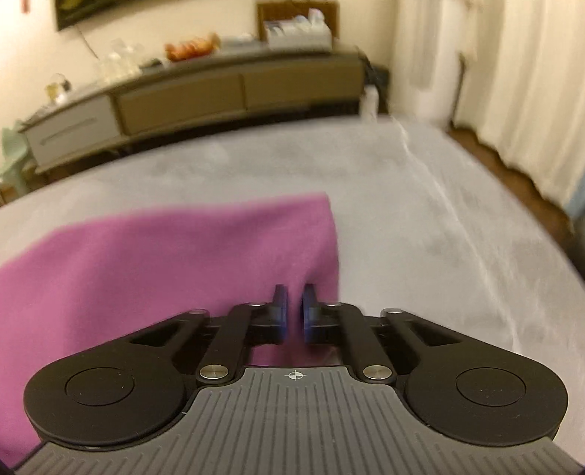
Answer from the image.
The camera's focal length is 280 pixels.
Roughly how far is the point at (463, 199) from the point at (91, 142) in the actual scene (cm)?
143.8 cm
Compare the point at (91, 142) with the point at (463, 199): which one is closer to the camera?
the point at (463, 199)
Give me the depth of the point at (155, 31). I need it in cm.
101.2 cm
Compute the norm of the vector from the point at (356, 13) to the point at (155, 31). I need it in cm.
109.9 cm
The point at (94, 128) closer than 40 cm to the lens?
no
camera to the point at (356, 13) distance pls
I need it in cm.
116.1 cm
